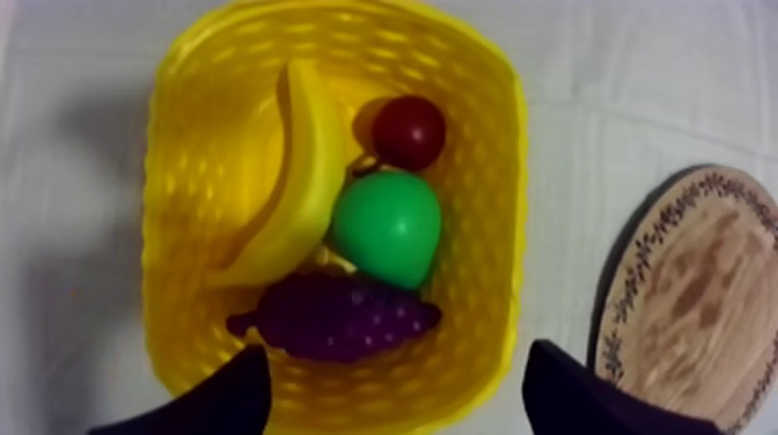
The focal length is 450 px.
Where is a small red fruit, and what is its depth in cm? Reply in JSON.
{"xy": [408, 131], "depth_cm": 28.0}
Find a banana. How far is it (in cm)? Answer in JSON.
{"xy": [295, 174], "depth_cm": 28.9}
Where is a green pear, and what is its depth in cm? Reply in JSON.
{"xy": [389, 226], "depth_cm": 26.2}
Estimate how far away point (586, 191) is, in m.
0.34
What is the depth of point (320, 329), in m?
0.26
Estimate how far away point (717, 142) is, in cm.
35.8
